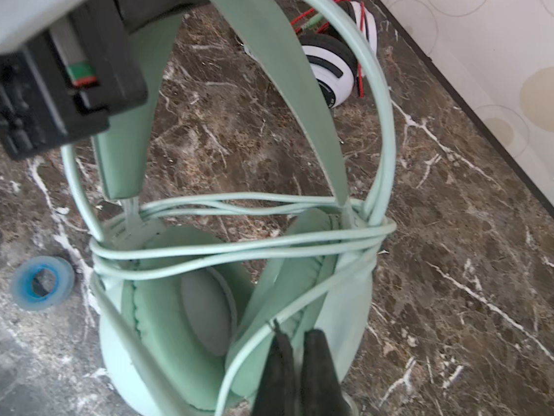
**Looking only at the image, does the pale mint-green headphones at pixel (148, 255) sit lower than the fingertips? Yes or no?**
No.

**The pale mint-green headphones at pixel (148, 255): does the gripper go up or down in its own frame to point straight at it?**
Down.

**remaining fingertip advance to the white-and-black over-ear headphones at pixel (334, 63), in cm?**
33.0 cm.

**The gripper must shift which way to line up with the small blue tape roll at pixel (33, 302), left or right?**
Left.

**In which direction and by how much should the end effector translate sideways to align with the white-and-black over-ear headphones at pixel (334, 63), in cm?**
4.6 cm right.

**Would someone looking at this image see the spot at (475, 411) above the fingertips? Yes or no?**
No.

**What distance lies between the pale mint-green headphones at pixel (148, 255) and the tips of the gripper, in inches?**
4.5 in.

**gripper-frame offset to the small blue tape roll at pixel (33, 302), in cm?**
25.9 cm left, 17.5 cm down and 17.2 cm forward.

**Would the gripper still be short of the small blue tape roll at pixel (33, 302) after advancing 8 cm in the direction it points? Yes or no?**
Yes.

